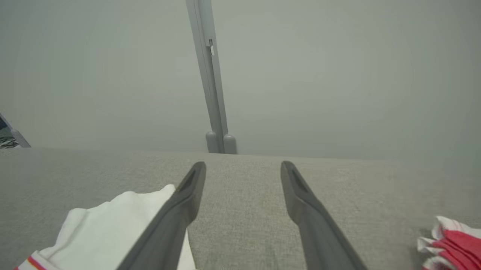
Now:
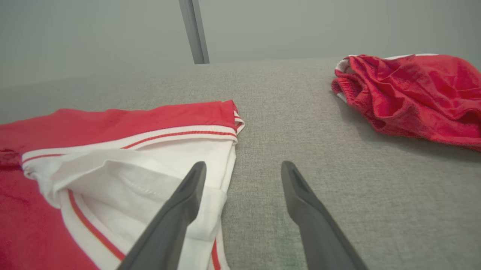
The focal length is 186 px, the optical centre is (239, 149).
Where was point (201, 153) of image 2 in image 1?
out of view
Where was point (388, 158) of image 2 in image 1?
out of view
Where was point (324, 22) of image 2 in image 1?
[367, 97]
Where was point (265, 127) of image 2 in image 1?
out of view
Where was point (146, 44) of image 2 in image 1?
[163, 105]
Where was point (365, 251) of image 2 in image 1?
out of view
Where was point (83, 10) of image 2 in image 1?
[103, 68]
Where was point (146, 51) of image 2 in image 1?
[162, 111]
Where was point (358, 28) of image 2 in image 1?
[410, 105]
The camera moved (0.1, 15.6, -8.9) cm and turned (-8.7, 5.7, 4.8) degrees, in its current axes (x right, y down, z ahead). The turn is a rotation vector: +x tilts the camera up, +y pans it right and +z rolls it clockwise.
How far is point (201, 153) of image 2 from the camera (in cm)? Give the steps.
Same point in image 1: out of view, so can't triangulate
Depth by eye ≈ 15.3 cm
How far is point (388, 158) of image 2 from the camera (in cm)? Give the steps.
Same point in image 1: out of view, so can't triangulate
Depth by eye ≈ 15.4 cm
